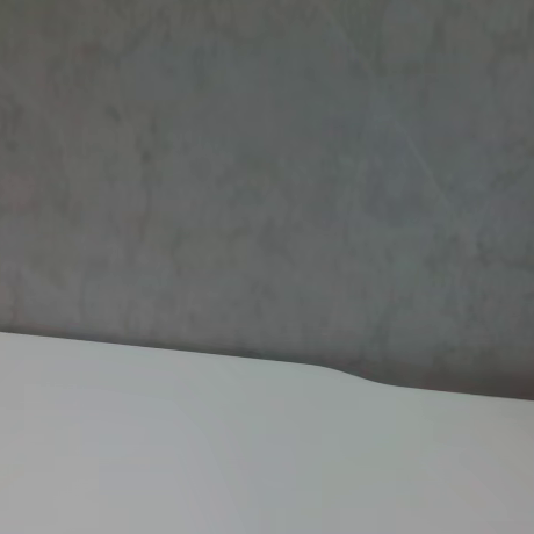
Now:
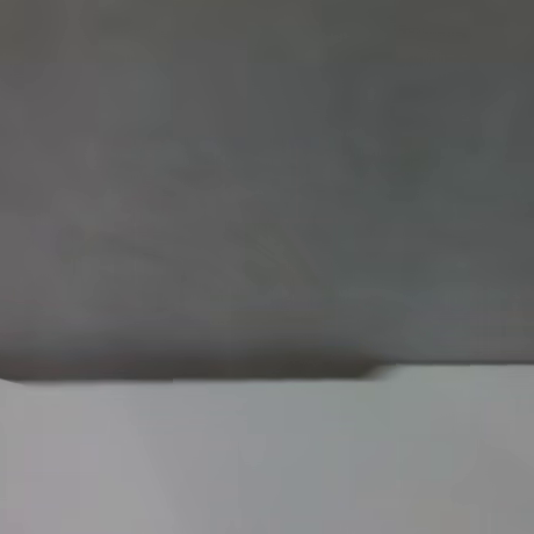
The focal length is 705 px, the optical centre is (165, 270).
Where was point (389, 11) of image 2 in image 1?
out of view
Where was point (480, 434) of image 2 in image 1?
out of view
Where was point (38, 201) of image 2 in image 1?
[399, 211]
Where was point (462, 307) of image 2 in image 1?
out of view
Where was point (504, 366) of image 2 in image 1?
out of view
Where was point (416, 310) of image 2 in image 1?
out of view
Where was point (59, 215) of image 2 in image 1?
[418, 226]
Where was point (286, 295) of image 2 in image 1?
out of view
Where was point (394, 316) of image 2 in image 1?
out of view
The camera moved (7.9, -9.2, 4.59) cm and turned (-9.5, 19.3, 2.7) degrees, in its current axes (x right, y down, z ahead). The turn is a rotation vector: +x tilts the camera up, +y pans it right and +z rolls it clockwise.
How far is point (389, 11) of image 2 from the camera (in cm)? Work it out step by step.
Match in image 1: out of view, so can't triangulate
Depth by eye ≈ 49.6 cm
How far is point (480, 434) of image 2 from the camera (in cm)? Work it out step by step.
Match in image 1: out of view, so can't triangulate
Depth by eye ≈ 56.7 cm
